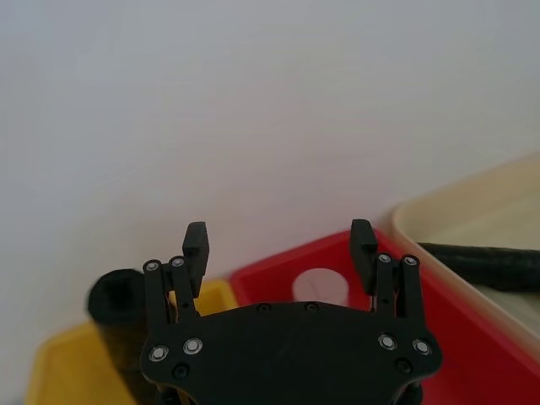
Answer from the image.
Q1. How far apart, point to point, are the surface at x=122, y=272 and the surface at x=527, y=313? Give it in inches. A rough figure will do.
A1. Approximately 17 inches.

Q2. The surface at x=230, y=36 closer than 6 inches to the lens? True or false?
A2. false

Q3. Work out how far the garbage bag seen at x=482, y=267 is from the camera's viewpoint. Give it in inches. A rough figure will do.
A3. Around 15 inches.

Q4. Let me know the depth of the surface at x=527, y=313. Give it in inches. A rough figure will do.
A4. Roughly 15 inches from the viewpoint.

